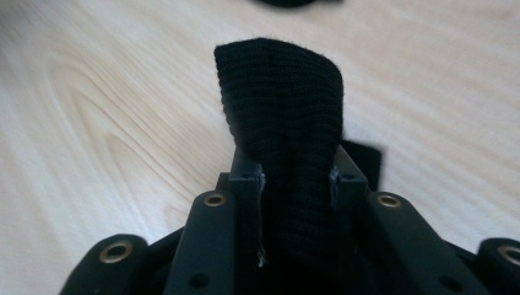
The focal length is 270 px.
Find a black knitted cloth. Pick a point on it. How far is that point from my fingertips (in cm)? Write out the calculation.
Where the fingertips would meet: pixel (280, 167), depth ≈ 11.2 cm
Black knitted cloth: pixel (280, 81), depth ≈ 8.8 cm
Ahead = object depth − fingertip depth = 8.8 − 11.2 = -2.4 cm
Right of the fingertips ≈ -0.2 cm
Down from the fingertips ≈ -3.0 cm
Total distance = √(ahead² + right² + down²) = √((-2.4)² + (-0.2)² + (-3.0)²) = 3.8 cm
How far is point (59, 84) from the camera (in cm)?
17.7
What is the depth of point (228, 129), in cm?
14.7
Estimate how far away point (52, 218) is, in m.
0.133
